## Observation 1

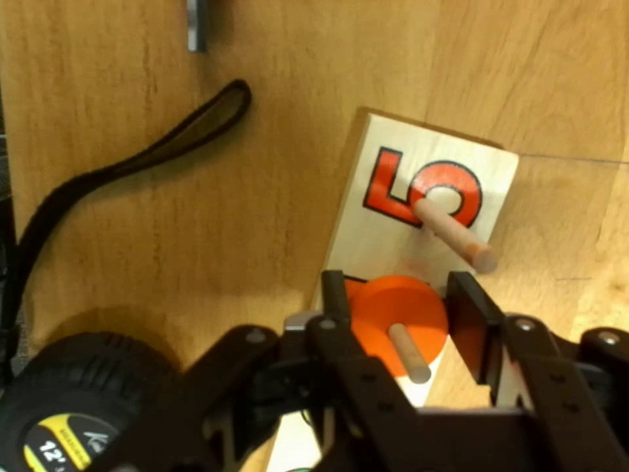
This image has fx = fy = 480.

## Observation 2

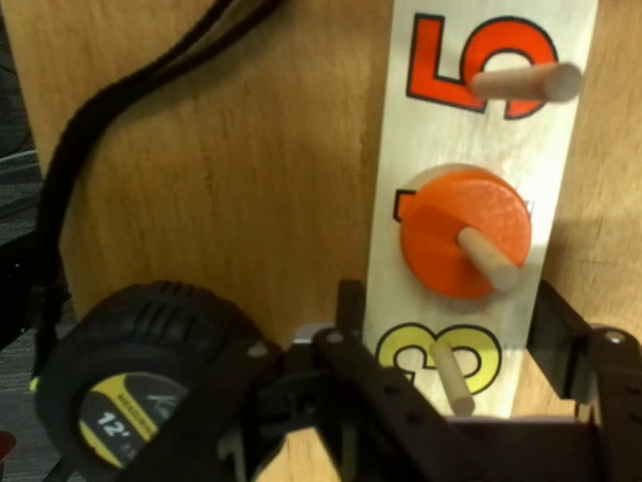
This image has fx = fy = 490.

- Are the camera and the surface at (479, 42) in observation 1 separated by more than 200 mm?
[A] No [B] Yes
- [A]
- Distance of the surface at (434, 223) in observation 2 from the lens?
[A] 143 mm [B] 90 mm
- [A]
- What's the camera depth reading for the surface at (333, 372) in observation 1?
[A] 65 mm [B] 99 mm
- [B]
